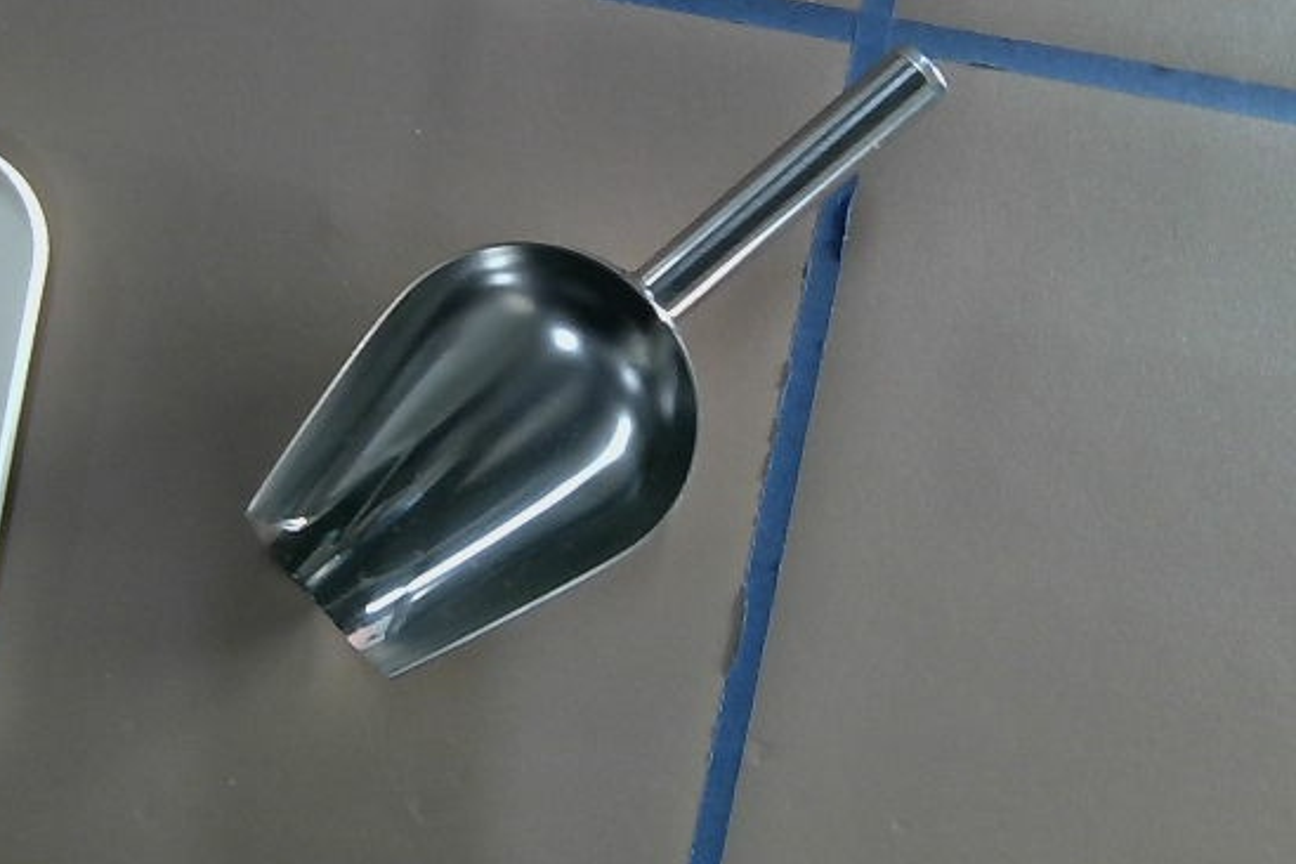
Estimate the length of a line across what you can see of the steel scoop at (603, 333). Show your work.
Real size ≈ 21.8 cm
Edge pixels: (326, 612), (848, 89)
Apparent size = √((848 - 326)² + (612 - 89)²) = 739 px
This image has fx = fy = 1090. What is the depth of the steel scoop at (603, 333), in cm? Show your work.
Distance = focal length × real size / apparent size = 1090 × 21.8 / 739 = 32.2 cm
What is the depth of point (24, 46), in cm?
35.1
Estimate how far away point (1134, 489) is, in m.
0.34
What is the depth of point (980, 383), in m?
0.34
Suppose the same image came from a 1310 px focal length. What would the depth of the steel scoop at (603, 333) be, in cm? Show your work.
Distance = focal length × real size / apparent size = 1310 × 21.8 / 739 = 38.6 cm
